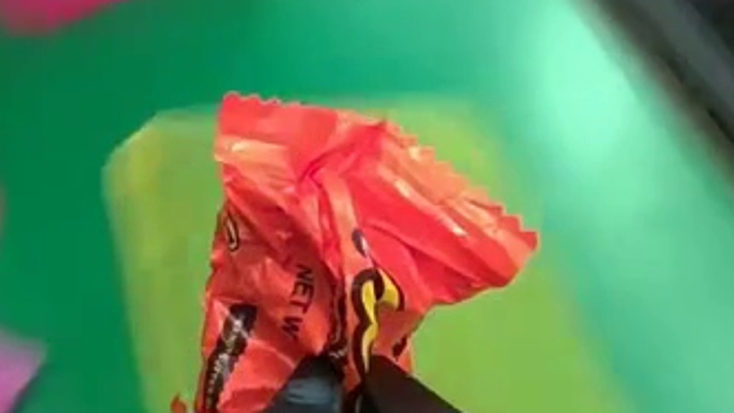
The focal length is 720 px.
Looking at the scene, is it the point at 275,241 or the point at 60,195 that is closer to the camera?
the point at 275,241

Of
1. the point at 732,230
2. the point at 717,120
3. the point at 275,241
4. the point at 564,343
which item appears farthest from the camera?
the point at 717,120

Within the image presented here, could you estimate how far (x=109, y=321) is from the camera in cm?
24.4

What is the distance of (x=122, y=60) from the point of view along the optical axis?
1.042 feet

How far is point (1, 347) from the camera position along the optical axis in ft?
0.719

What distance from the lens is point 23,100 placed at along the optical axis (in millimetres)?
288

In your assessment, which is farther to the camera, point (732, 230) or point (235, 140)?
point (732, 230)

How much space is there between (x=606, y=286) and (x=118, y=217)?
210mm

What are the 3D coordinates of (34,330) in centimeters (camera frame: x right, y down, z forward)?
(-11.4, 4.2, 23.4)

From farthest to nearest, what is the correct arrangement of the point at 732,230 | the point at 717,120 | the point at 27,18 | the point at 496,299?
1. the point at 717,120
2. the point at 732,230
3. the point at 27,18
4. the point at 496,299

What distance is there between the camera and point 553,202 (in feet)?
1.138

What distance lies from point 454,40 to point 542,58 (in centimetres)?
5.1

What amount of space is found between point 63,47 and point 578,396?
252 millimetres

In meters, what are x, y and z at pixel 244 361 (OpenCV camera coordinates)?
(-0.019, 0.023, 0.106)

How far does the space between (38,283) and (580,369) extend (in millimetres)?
183

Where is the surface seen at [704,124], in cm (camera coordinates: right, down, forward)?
(18.1, -4.3, 41.4)

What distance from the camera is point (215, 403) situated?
10.5 centimetres

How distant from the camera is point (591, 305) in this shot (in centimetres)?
31.7

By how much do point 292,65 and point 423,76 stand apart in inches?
2.64

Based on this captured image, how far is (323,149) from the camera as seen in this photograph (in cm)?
11.3

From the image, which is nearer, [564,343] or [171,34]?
[564,343]

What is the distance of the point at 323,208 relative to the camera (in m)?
0.105

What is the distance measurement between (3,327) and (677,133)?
1.129ft
